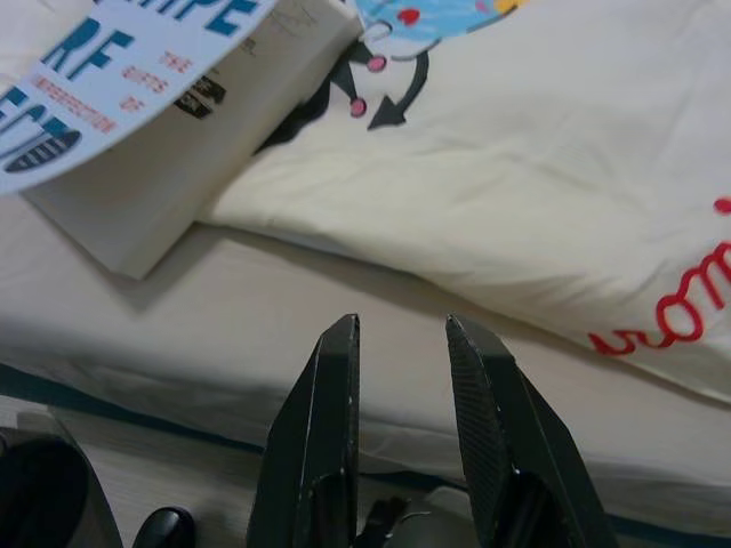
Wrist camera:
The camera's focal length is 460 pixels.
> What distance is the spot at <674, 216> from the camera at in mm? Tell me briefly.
Somewhere near 183 mm.
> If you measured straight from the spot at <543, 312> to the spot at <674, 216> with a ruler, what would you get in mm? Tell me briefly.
It's about 62 mm.
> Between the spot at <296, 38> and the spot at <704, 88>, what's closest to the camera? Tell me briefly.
Going with the spot at <704, 88>.
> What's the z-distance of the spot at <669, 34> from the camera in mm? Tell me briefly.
That's 217 mm.
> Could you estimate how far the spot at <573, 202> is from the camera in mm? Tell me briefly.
192 mm, roughly.
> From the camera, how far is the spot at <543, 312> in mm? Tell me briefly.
Looks like 196 mm.
